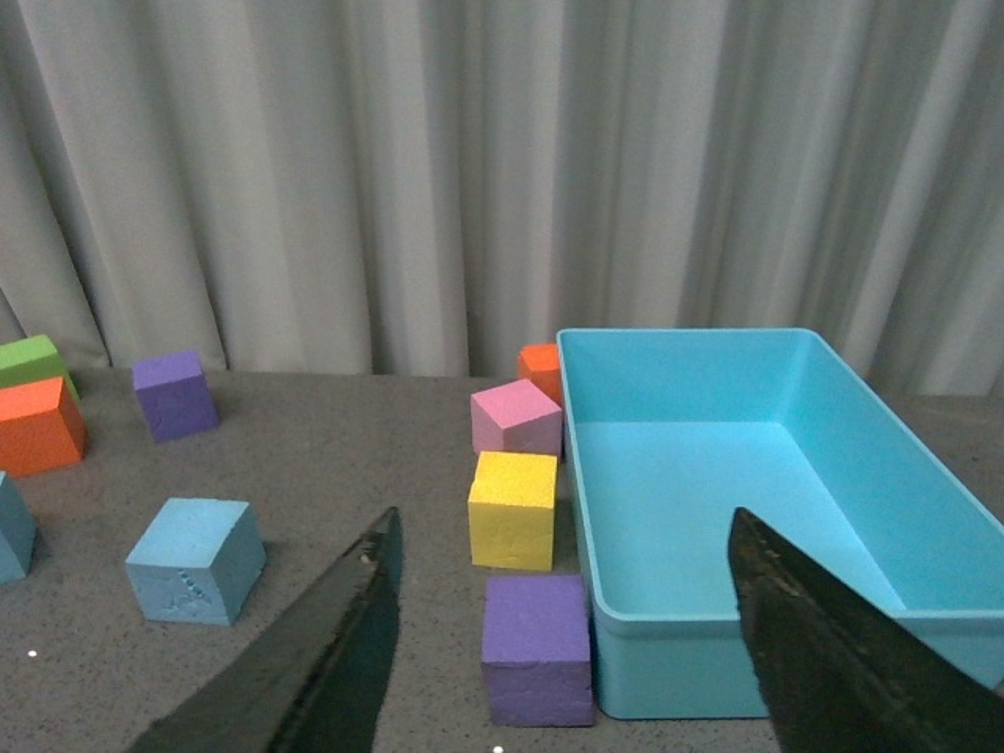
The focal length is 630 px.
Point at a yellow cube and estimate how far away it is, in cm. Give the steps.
Location: (510, 502)
Endpoints: (508, 567), (514, 454)
Span in the image = √((514 - 508)² + (567 - 454)²) = 113 px
Actual span ≈ 8.3 cm
Depth = focal length · actual span / span in the image = 630 · 8.3 / 113 = 46.3 cm
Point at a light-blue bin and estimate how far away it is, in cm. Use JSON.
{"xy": [695, 424], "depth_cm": 62.6}
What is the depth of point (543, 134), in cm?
59.5
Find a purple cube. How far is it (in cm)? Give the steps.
Location: (535, 642)
Endpoints: (482, 651), (589, 651)
Span in the image = 589 - 482 = 107 px
Actual span ≈ 5.7 cm
Depth = focal length · actual span / span in the image = 630 · 5.7 / 107 = 33.6 cm
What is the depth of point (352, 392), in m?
0.688
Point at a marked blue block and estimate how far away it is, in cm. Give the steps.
Location: (193, 568)
Endpoints: (127, 558), (264, 563)
Span in the image = √((264 - 127)² + (563 - 558)²) = 137 px
Actual span ≈ 9.2 cm
Depth = focal length · actual span / span in the image = 630 · 9.2 / 137 = 42.3 cm
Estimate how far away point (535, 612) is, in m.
0.358
